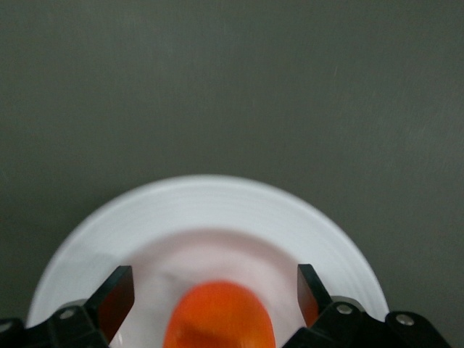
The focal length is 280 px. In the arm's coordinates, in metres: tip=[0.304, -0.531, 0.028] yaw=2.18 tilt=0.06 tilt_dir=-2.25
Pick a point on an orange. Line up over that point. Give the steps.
Orange: pixel (220, 315)
Going straight down, the gripper lands at: (219, 269)
Offset right in the image ≈ 0.003 m
Offset up in the image ≈ -0.013 m
Image right, in the arm's axes = (cos(yaw), sin(yaw)) = (cos(2.18), sin(2.18)) = (-0.572, 0.820)
Image up, in the arm's axes = (-sin(yaw), cos(yaw)) = (-0.820, -0.572)
Move = offset right × image right + offset up × image up = 0.003 × (-0.572, 0.820) + (-0.013) × (-0.820, -0.572) = (0.009, 0.010) m
Goal = tip + move = (0.304, -0.531) + (0.009, 0.010) = (0.313, -0.521) m
Length of the move = √(0.009² + 0.010²) = 0.013 m
Lined up already (within 0.02 m)? 0.013 < 0.02, so yes
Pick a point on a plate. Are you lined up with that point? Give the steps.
Plate: pixel (185, 231)
Going straight down, the gripper lands at: (219, 269)
Offset right in the image ≈ -0.019 m
Offset up in the image ≈ 0.028 m
Image right, in the arm's axes = (cos(yaw), sin(yaw)) = (cos(2.18), sin(2.18)) = (-0.572, 0.820)
Image up, in the arm's axes = (-sin(yaw), cos(yaw)) = (-0.820, -0.572)
Move = offset right × image right + offset up × image up = -0.019 × (-0.572, 0.820) + 0.028 × (-0.820, -0.572) = (-0.012, -0.032) m
Goal = tip + move = (0.304, -0.531) + (-0.012, -0.032) = (0.292, -0.563) m
Length of the move = √((-0.012)² + (-0.032)²) = 0.034 m
Lined up (within 0.02 m)? 0.034 ≥ 0.02, so no
